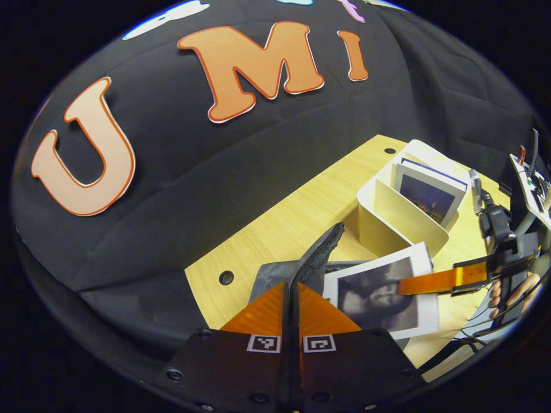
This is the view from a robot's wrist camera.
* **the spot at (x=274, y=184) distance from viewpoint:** 61.6 cm
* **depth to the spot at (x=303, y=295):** 11.3 cm
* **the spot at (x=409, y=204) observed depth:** 33.3 cm
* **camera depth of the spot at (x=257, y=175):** 54.6 cm
